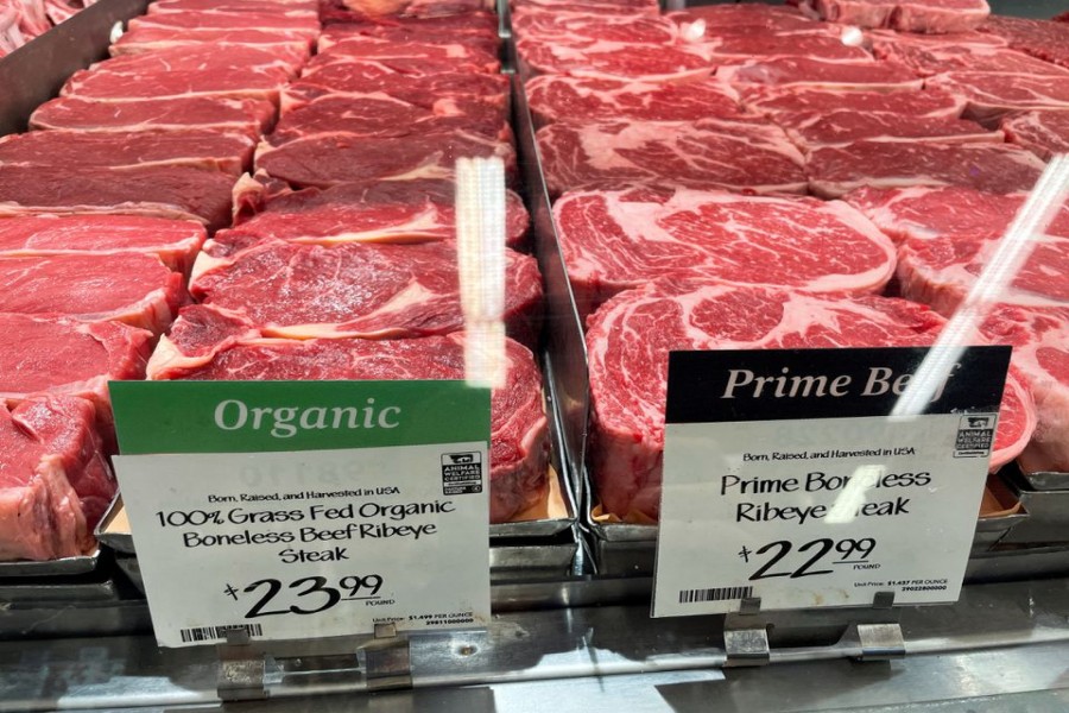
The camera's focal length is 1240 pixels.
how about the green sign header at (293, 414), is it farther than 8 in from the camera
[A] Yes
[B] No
A
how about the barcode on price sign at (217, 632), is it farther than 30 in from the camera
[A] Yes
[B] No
B
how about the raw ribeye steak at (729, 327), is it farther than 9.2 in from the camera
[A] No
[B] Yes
B
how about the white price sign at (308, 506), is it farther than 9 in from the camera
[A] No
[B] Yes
B
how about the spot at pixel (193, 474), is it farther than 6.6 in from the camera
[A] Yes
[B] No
A
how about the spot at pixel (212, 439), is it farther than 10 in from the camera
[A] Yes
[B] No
A
